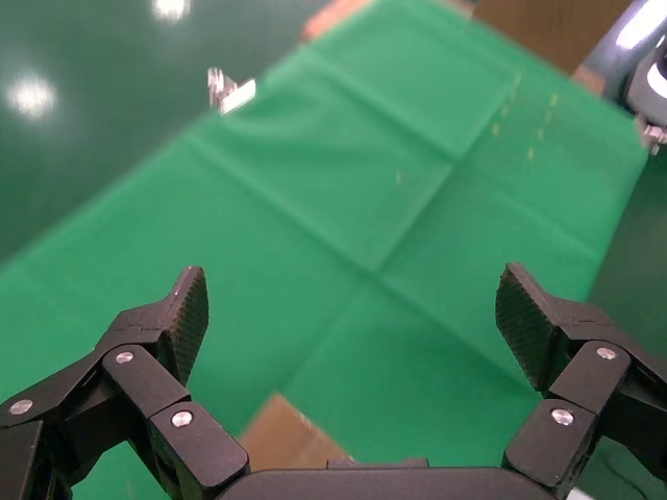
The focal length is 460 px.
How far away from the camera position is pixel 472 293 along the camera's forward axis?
616 mm

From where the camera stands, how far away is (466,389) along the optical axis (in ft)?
1.821

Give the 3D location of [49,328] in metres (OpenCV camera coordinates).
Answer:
(-0.292, 0.081, 0.455)

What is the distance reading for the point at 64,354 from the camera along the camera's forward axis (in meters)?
0.449

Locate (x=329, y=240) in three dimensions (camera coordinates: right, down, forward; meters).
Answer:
(-0.005, -0.013, 0.588)

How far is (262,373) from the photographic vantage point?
19.51 inches

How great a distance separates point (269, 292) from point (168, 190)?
0.179 meters

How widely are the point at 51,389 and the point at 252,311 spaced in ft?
1.403

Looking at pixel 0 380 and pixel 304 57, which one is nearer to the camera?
pixel 0 380

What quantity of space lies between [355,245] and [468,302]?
0.169 metres

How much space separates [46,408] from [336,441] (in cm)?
44.0

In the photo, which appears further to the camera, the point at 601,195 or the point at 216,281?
the point at 601,195

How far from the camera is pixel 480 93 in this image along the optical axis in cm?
79.5

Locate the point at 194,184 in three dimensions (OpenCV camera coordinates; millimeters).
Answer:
(-176, -82, 567)

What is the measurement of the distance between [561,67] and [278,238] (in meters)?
1.377

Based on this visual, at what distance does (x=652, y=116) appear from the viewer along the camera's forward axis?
1874 mm

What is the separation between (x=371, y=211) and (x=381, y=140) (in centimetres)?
12.9

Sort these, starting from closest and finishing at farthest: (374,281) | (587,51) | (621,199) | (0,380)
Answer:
(0,380) → (374,281) → (621,199) → (587,51)

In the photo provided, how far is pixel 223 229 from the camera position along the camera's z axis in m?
0.553

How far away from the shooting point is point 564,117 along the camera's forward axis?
32.76 inches

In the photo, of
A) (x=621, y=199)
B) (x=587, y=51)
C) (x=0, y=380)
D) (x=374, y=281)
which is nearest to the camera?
(x=0, y=380)

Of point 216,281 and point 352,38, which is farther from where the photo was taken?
point 352,38

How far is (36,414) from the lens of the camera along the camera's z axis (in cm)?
8.8
